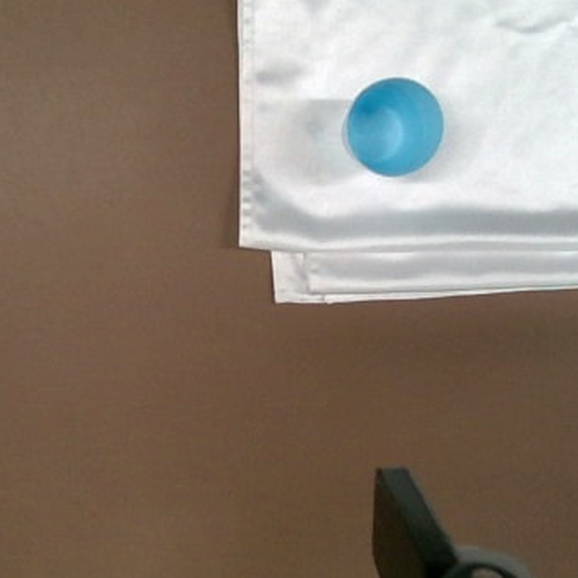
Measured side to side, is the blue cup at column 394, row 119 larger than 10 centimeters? Nope.
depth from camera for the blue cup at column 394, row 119 Depth: 0.539 meters.
